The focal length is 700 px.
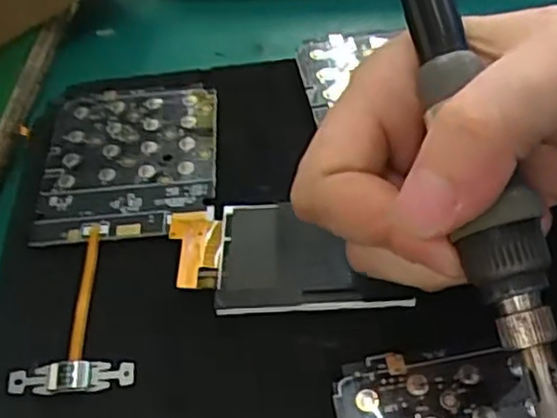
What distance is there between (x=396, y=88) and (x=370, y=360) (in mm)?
75

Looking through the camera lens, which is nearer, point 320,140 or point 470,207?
point 470,207

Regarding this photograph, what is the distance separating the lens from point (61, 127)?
0.911 ft

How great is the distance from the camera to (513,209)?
0.153 metres

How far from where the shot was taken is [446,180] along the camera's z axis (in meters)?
0.147

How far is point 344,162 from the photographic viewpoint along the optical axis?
173 mm

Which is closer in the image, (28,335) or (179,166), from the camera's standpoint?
(28,335)

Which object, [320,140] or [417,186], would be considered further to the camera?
[320,140]

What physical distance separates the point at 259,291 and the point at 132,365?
1.67 inches

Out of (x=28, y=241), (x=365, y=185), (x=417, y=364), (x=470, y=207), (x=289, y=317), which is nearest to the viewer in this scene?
(x=470, y=207)

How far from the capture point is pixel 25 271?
0.234m

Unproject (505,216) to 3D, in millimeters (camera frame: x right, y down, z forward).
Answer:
(50, 2, 152)

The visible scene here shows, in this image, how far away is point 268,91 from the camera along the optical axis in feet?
0.930

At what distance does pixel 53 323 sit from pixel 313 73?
5.62 inches

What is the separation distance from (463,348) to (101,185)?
0.137 meters

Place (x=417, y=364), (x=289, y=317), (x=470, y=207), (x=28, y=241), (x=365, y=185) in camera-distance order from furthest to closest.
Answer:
(x=28, y=241), (x=289, y=317), (x=417, y=364), (x=365, y=185), (x=470, y=207)

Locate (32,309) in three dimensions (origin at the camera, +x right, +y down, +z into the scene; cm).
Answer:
(-7.7, 3.1, 22.2)

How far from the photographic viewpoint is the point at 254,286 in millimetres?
216

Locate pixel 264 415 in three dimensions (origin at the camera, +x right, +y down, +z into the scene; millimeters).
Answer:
(-4, 55, 187)

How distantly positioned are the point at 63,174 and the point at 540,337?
0.580 feet

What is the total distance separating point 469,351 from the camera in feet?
0.632

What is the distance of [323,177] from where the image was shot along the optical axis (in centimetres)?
17.2
